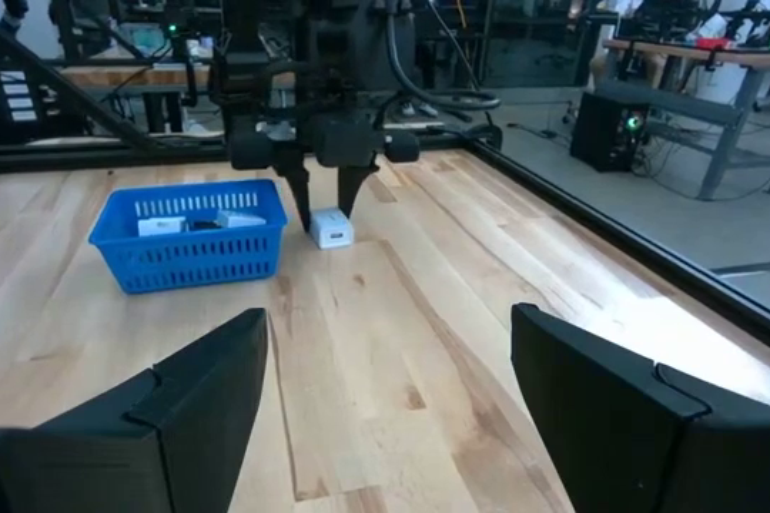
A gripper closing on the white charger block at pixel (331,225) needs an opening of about 4.2 centimetres.
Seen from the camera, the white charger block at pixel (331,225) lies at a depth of 46.5 centimetres.
